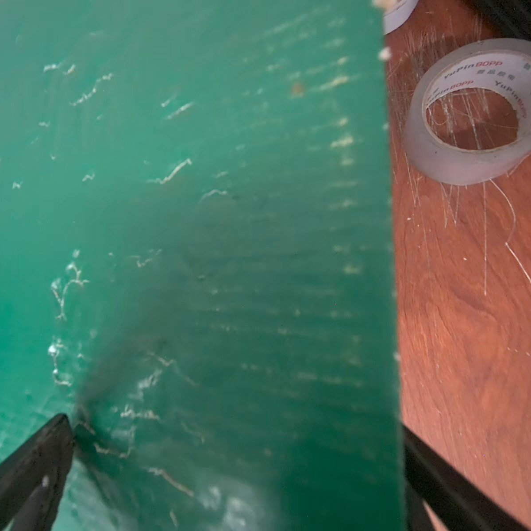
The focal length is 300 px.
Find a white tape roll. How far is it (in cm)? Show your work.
Pixel: (510, 67)
Endpoints: (442, 57), (522, 158)
Span in the image = sqrt((522 - 442)^2 + (158 - 57)^2) = 129 px
Physical span ≈ 9.9 cm
Depth = focal length * physical span / span in the image = 300 * 9.9 / 129 = 23.0 cm
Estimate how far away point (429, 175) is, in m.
0.277
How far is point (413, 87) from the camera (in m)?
0.296
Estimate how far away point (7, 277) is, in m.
0.111
